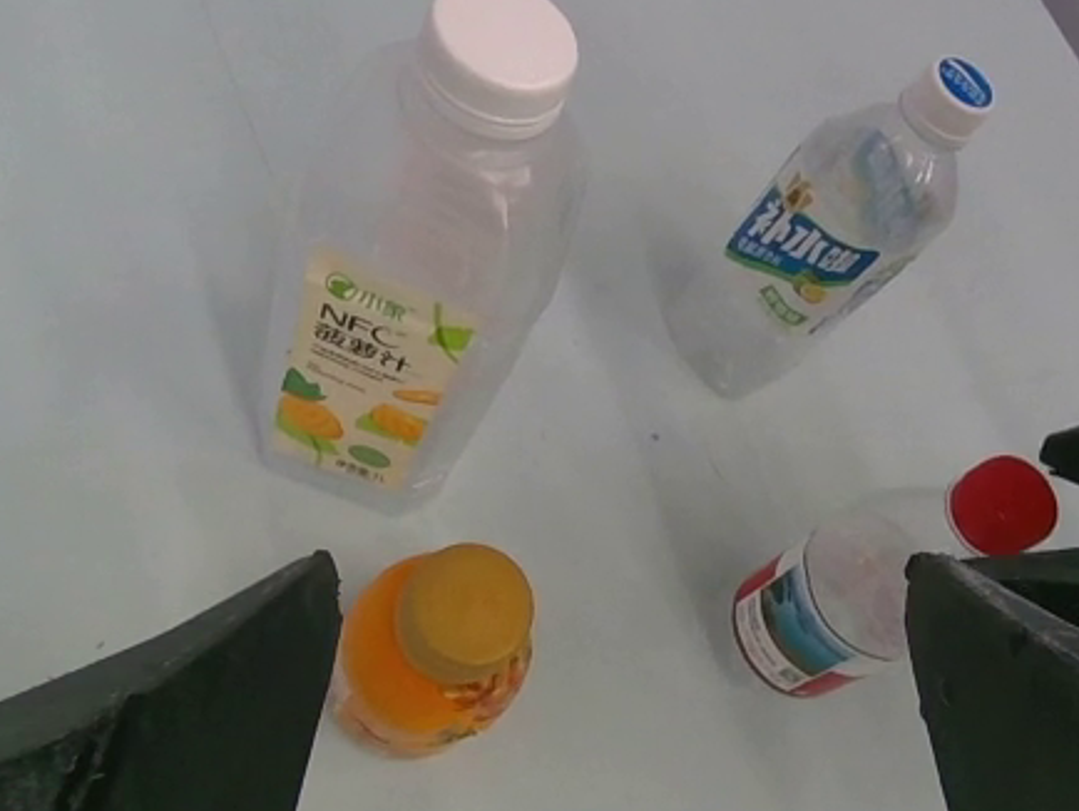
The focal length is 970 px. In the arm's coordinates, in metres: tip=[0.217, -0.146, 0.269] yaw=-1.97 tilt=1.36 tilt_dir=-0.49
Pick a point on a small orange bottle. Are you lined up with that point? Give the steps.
Small orange bottle: at (436, 643)
Going straight down, the gripper lands at: (374, 793)
Error right in the image ≈ -0.001 m
Error up in the image ≈ 0.027 m
Image right, in the arm's axes = (cos(yaw), sin(yaw)) = (cos(-1.97), sin(-1.97)) = (-0.389, -0.921)
Image up, in the arm's axes = (-sin(yaw), cos(yaw)) = (0.921, -0.389)
Move = error right · image right + error up · image up = -0.001 · (-0.389, -0.921) + 0.027 · (0.921, -0.389) = (0.025, -0.010) m
Goal = tip + move = (0.217, -0.146) + (0.025, -0.010) = (0.242, -0.156) m
Length of the move = √(0.025² + (-0.010)²) = 0.027 m
Lined up (within 0.02 m)? 0.027 ≥ 0.02, so no
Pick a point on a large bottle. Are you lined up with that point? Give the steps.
Large bottle: at (436, 202)
Going straight down, the gripper lands at: (374, 793)
Error right in the image ≈ -0.025 m, ignoring height (the point only appears right of the landing spot because of the viewpoint)
Error up in the image ≈ 0.123 m
Image right, in the arm's axes = (cos(yaw), sin(yaw)) = (cos(-1.97), sin(-1.97)) = (-0.389, -0.921)
Image up, in the arm's axes = (-sin(yaw), cos(yaw)) = (0.921, -0.389)
Move = error right · image right + error up · image up = -0.025 · (-0.389, -0.921) + 0.123 · (0.921, -0.389) = (0.123, -0.025) m
Goal = tip + move = (0.217, -0.146) + (0.123, -0.025) = (0.340, -0.171) m
Length of the move = √(0.123² + (-0.025)²) = 0.126 m
Lined up (within 0.02 m)? 0.126 ≥ 0.02, so no
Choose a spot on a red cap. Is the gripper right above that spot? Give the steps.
Red cap: at (1000, 506)
Going straight down, the gripper lands at: (374, 793)
Error right in the image ≈ 0.169 m
Error up in the image ≈ 0.076 m
Image right, in the arm's axes = (cos(yaw), sin(yaw)) = (cos(-1.97), sin(-1.97)) = (-0.389, -0.921)
Image up, in the arm's axes = (-sin(yaw), cos(yaw)) = (0.921, -0.389)
Move = error right · image right + error up · image up = 0.169 · (-0.389, -0.921) + 0.076 · (0.921, -0.389) = (0.004, -0.185) m
Goal = tip + move = (0.217, -0.146) + (0.004, -0.185) = (0.221, -0.331) m
Length of the move = √(0.004² + (-0.185)²) = 0.185 m
Lined up (within 0.02 m)? 0.185 ≥ 0.02, so no
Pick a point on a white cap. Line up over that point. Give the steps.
White cap: at (498, 46)
Going straight down, the gripper lands at: (374, 793)
Error right in the image ≈ -0.019 m, ignoring height (the point only appears right of the landing spot because of the viewpoint)
Error up in the image ≈ 0.143 m
Image right, in the arm's axes = (cos(yaw), sin(yaw)) = (cos(-1.97), sin(-1.97)) = (-0.389, -0.921)
Image up, in the arm's axes = (-sin(yaw), cos(yaw)) = (0.921, -0.389)
Move = error right · image right + error up · image up = -0.019 · (-0.389, -0.921) + 0.143 · (0.921, -0.389) = (0.139, -0.038) m
Goal = tip + move = (0.217, -0.146) + (0.139, -0.038) = (0.356, -0.184) m
Length of the move = √(0.139² + (-0.038)²) = 0.144 m
Lined up before the move (within 0.02 m)? 0.144 ≥ 0.02, so no
